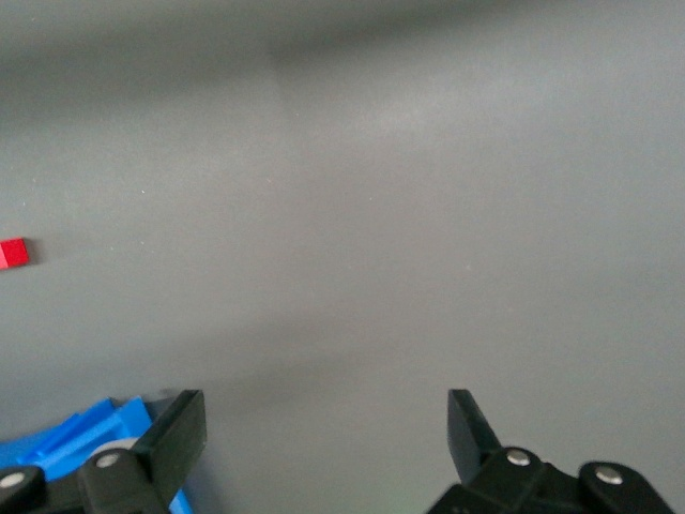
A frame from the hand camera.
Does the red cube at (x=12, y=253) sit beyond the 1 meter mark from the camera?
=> no
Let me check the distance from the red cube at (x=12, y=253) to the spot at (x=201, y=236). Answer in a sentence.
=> The distance of the red cube at (x=12, y=253) from the spot at (x=201, y=236) is about 0.262 meters.
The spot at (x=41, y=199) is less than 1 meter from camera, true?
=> yes
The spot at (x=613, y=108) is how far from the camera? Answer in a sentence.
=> The picture puts the spot at (x=613, y=108) at a depth of 0.542 meters.
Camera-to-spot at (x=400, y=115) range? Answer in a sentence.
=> The range from the camera to the spot at (x=400, y=115) is 0.545 meters.
